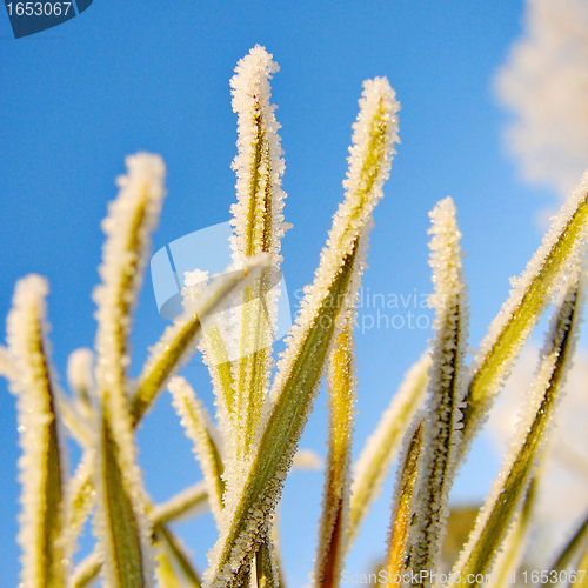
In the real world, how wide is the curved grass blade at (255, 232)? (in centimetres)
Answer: 0.7 centimetres
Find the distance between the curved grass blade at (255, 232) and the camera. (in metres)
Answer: 0.107 metres
